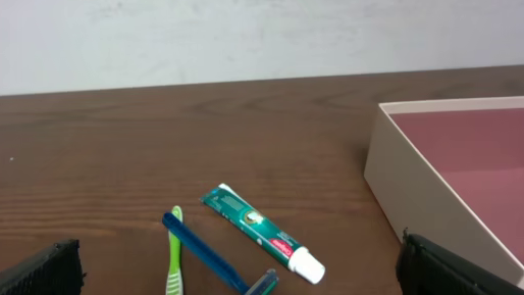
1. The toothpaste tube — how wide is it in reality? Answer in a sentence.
Edge to edge, the toothpaste tube spans 2.1 cm.
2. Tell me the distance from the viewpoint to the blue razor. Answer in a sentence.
Measured from the camera, the blue razor is 24.7 cm away.
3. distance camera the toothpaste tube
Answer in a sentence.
The camera's distance to the toothpaste tube comes out to 33.3 cm.
